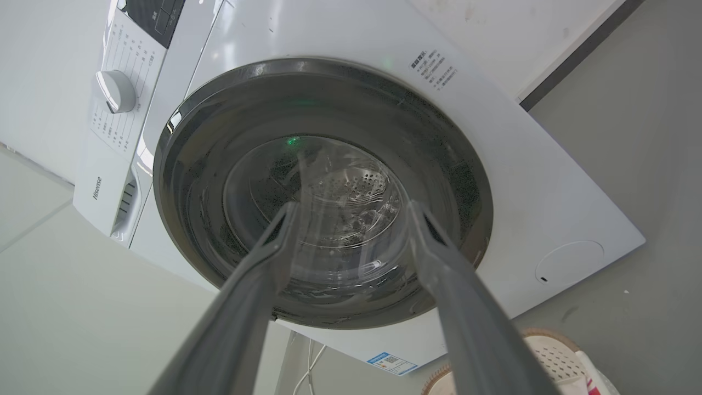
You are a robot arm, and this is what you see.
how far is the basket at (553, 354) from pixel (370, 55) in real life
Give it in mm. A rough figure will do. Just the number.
507
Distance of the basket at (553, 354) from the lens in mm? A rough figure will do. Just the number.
399
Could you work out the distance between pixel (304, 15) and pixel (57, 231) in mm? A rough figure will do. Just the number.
1772
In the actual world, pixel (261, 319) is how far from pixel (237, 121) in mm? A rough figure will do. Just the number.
308
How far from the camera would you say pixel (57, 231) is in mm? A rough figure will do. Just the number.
1291
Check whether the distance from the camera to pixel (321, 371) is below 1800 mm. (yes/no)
Yes.
